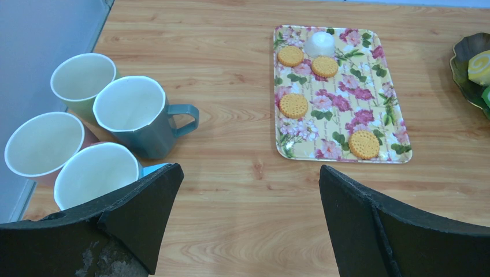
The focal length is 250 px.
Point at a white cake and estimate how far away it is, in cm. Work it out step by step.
Position in the image: (319, 46)
Opposite edges: (303, 45), (334, 45)
Size in pixels = 334 - 303 = 31 px
Actual size ≈ 5.7 cm
Depth = focal length * actual size / size in pixels = 250 * 5.7 / 31 = 46.0 cm
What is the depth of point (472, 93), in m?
0.448
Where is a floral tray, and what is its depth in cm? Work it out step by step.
Position in the image: (352, 100)
Opposite edges: (275, 94), (396, 94)
Size in pixels = 396 - 275 = 121 px
Actual size ≈ 21.3 cm
Depth = focal length * actual size / size in pixels = 250 * 21.3 / 121 = 44.0 cm
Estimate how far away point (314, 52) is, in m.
0.475
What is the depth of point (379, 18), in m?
0.552
